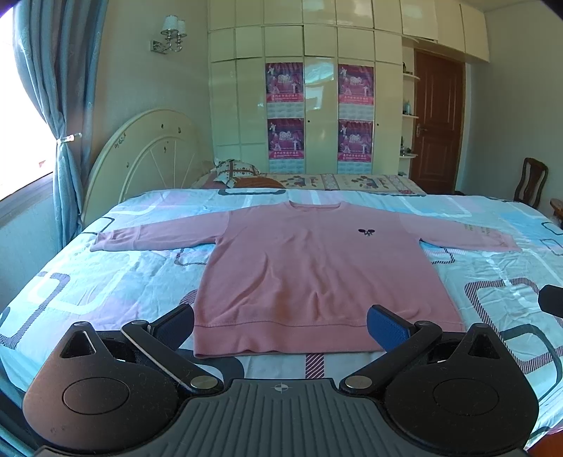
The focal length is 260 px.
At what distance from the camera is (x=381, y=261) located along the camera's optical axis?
53.9 cm

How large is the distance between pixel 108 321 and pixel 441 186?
13.074 ft

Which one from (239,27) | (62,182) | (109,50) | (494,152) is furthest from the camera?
(494,152)

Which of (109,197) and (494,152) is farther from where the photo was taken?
(494,152)

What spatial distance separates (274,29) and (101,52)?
75.10 inches

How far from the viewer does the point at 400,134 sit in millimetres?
2536

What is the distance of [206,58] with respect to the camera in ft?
6.95

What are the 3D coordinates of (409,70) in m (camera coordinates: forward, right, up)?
(2.423, 1.558, 2.126)

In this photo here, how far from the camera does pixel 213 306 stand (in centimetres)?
42.3

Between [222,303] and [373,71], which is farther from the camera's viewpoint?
[373,71]

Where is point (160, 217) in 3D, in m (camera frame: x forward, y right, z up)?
(0.755, -0.377, 0.082)

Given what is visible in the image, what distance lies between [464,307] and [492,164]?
10.605 feet

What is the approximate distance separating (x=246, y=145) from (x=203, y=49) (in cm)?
117.4

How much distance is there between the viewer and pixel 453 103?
103.49 inches

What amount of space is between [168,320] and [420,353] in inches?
4.07

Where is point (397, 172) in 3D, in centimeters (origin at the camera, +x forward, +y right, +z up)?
(274.3, 132.9, 82.5)

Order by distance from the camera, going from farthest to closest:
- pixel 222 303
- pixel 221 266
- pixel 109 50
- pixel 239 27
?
pixel 239 27
pixel 109 50
pixel 221 266
pixel 222 303

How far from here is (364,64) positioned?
2.17 meters

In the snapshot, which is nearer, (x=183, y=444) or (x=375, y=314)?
(x=183, y=444)

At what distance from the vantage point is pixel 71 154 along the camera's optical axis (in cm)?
70.9

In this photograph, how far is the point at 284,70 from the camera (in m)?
2.25

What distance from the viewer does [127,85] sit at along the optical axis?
1.09 meters

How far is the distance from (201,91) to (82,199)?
185.8 centimetres
